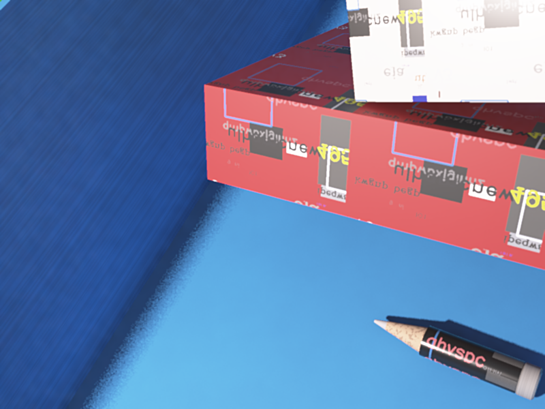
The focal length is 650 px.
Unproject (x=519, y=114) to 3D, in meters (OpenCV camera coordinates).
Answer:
(0.117, -0.043, 0.308)

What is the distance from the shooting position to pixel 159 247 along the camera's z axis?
0.467 meters

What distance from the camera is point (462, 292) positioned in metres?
0.402

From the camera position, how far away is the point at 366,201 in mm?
322

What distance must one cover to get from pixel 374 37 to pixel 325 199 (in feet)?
0.276

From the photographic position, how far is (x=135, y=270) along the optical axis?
1.468 ft

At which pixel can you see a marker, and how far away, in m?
(469,358), 0.359 m

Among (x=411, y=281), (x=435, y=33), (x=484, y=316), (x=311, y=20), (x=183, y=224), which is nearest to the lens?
(x=435, y=33)

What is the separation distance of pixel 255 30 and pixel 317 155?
0.219 m

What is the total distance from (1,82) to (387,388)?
26.7 centimetres

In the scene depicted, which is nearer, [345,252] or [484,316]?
[484,316]

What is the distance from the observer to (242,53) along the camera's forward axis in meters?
0.501

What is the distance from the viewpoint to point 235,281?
1.462ft

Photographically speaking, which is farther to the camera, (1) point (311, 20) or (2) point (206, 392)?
(1) point (311, 20)

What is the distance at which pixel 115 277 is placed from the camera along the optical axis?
0.430 metres

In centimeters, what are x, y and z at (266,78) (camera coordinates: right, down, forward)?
(-0.3, -6.9, 35.6)

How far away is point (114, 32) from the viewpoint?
374 millimetres

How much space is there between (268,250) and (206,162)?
8.9cm
